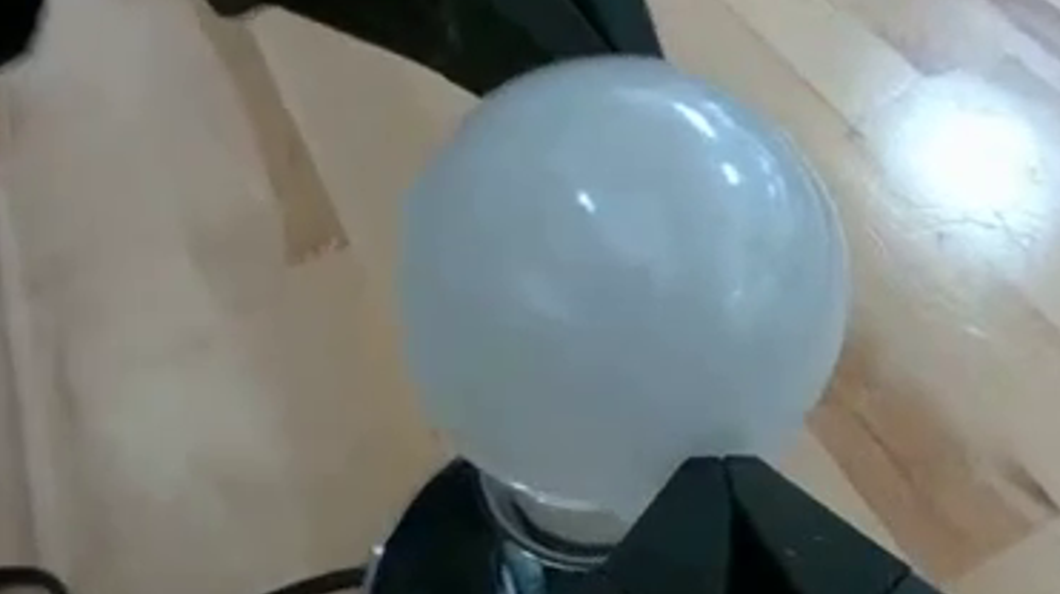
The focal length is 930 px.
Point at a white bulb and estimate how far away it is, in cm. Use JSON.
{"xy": [624, 267], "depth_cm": 11.0}
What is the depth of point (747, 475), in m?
0.101
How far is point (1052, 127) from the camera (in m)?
0.352
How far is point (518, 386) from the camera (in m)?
0.113
